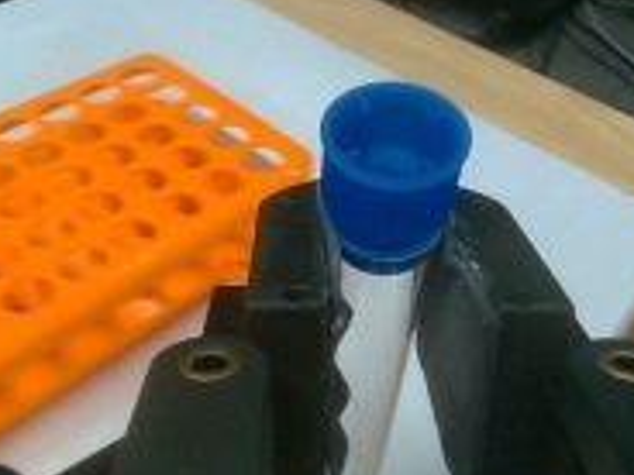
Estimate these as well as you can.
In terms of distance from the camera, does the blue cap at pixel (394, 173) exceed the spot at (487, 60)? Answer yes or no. No.
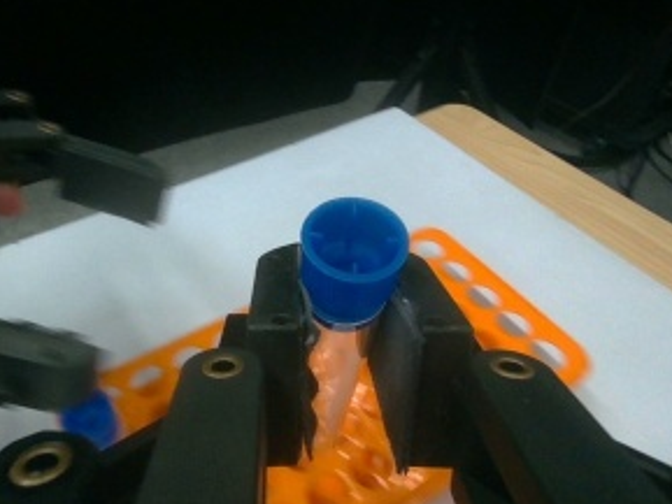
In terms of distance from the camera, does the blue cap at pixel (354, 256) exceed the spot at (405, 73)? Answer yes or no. No.
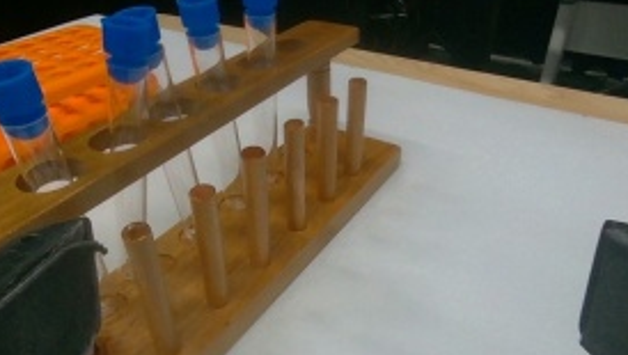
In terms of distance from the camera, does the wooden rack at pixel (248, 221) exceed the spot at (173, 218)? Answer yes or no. No.
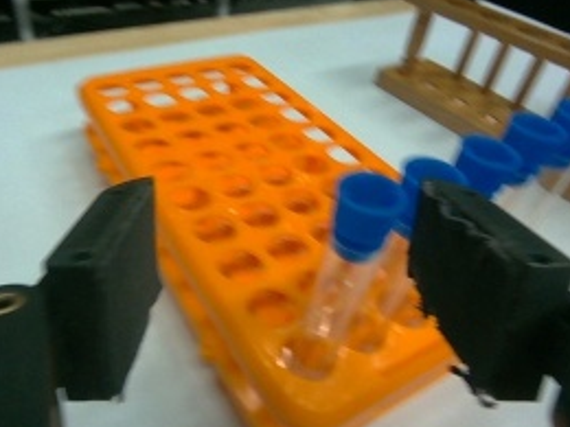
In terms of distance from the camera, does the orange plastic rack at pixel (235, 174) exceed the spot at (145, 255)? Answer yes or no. Yes.
